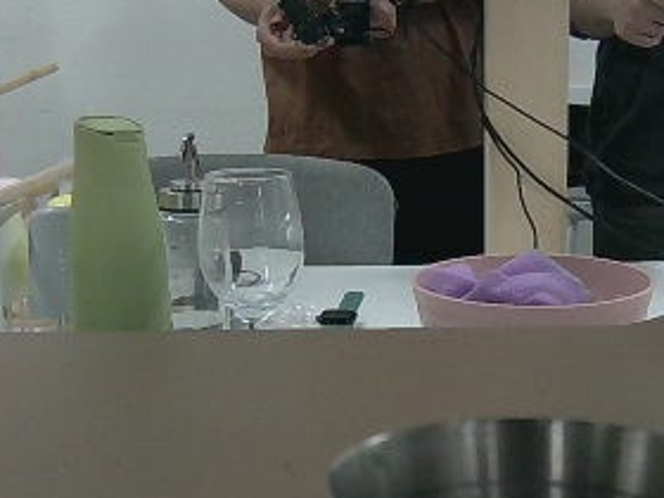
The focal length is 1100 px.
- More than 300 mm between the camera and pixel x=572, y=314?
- Yes.
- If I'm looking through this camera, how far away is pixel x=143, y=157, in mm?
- 790 mm.
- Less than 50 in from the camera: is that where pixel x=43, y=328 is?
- Yes.
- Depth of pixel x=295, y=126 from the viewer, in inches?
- 66.9 in.
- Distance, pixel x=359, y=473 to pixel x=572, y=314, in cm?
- 60.7 cm.
